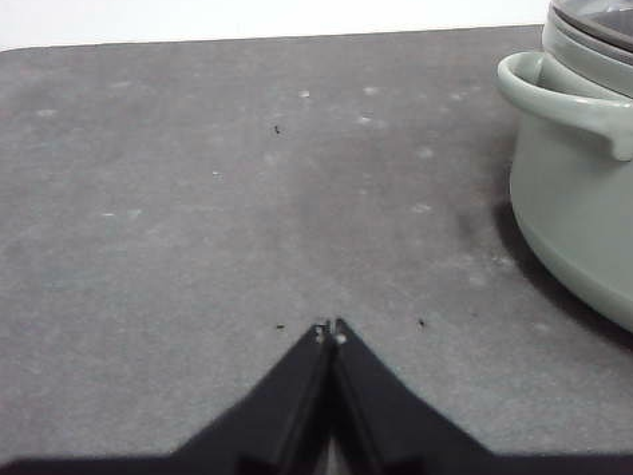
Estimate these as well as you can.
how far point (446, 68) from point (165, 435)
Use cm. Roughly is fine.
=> 49 centimeters
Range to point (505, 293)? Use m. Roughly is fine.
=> 0.33 meters
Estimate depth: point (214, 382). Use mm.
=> 282 millimeters
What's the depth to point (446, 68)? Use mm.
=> 626 millimeters
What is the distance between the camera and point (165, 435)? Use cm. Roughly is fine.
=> 26 centimeters
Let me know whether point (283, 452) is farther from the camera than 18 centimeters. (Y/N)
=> N
